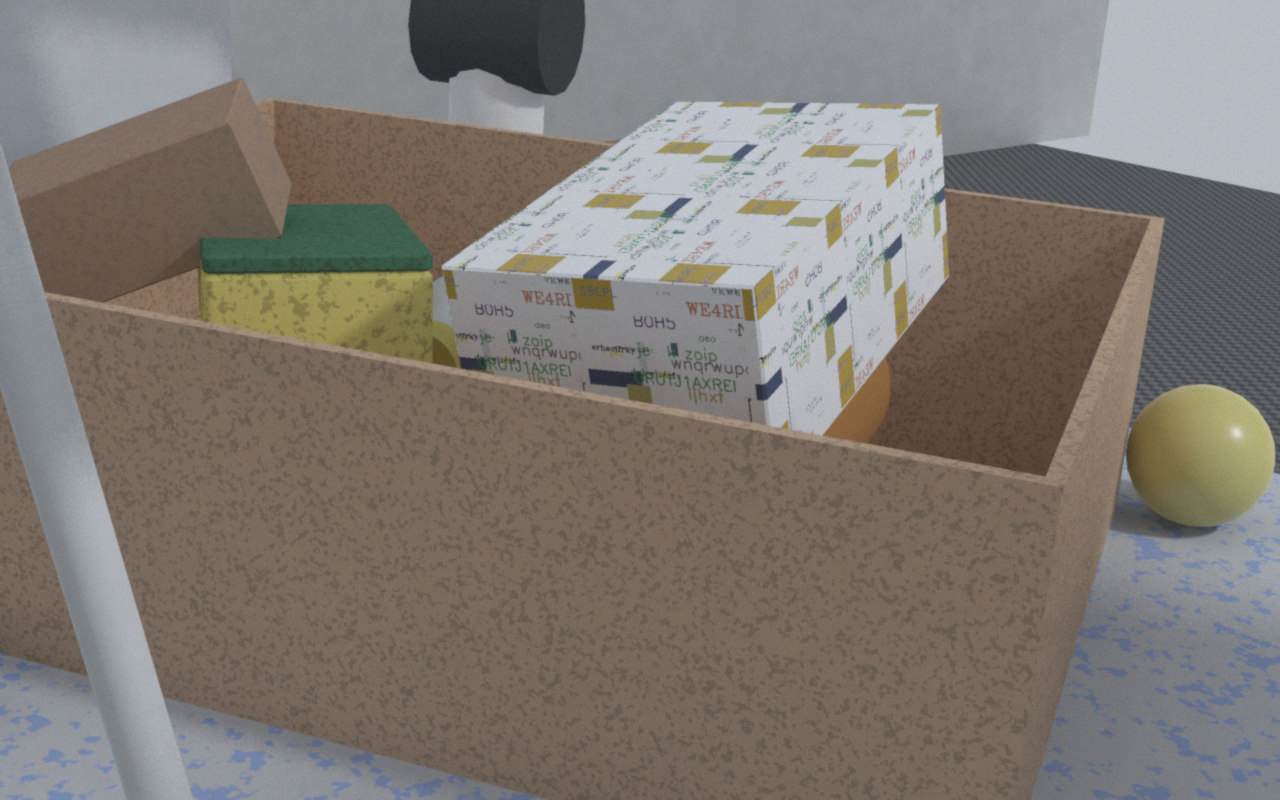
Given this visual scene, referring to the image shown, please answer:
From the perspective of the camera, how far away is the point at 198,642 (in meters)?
0.501

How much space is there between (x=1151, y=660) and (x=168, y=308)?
0.425 meters

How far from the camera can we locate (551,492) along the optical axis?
1.450 ft

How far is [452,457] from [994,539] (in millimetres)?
143

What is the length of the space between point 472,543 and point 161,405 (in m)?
0.100

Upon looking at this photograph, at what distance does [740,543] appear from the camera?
427 mm

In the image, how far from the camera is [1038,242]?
674 mm

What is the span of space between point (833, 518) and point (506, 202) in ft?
1.217

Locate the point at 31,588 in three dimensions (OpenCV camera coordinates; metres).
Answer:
(-0.186, 0.057, 0.518)

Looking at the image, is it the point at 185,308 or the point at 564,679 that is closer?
the point at 564,679

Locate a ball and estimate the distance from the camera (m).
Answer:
[1200, 455], 0.649 m

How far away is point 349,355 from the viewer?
17.76 inches

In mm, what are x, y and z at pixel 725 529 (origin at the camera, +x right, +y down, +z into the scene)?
(22, 33, 427)

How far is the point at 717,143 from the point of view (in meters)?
0.560

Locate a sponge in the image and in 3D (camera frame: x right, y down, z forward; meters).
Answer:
(326,281), at (-0.100, -0.038, 0.544)

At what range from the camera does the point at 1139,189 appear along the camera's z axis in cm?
501.1

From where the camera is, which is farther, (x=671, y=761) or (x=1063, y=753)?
(x=1063, y=753)

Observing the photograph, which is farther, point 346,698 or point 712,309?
point 346,698

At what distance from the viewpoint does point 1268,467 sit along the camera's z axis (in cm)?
65.7
